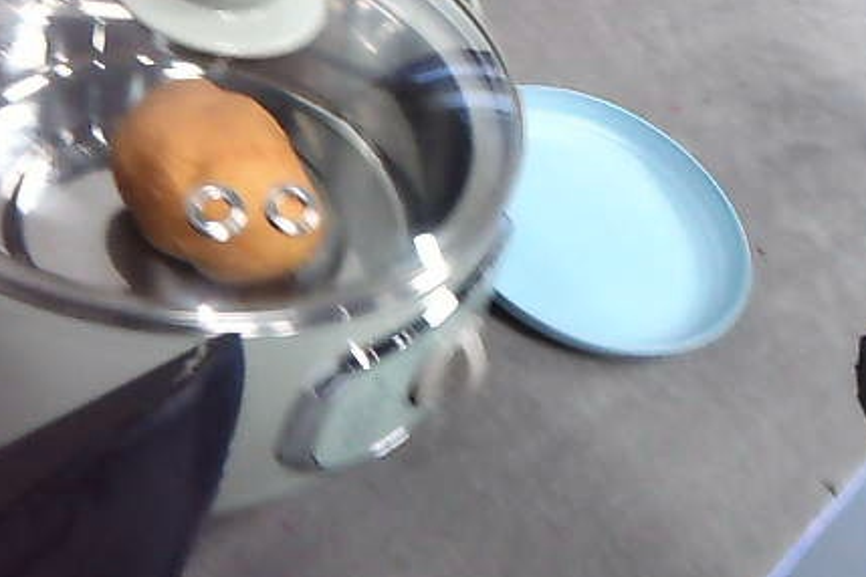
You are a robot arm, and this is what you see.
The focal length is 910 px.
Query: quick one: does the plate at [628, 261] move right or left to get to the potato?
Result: left
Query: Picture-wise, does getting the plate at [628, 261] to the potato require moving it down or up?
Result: up
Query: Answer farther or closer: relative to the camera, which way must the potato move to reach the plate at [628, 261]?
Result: farther
